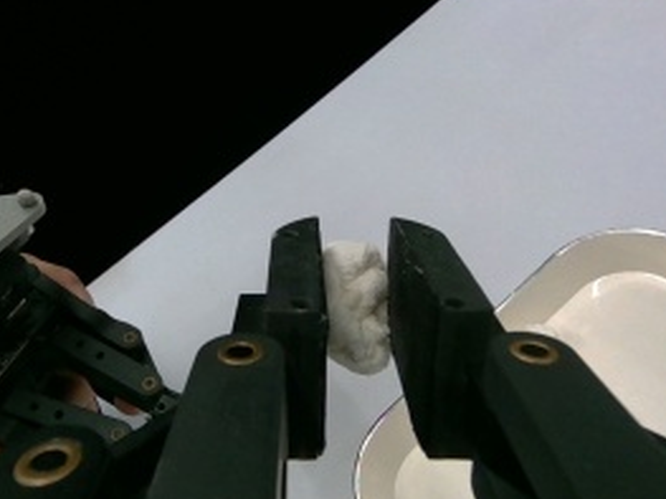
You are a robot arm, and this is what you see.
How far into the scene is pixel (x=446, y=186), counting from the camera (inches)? approx. 12.8 inches
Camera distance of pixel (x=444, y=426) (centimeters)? approx. 8.1 centimeters
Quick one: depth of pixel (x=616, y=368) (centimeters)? approx. 19.8 centimeters
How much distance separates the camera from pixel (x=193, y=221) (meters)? approx. 0.474 meters
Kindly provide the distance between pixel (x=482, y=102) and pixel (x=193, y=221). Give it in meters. approx. 0.256 meters
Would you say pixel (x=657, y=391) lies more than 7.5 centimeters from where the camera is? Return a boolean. true
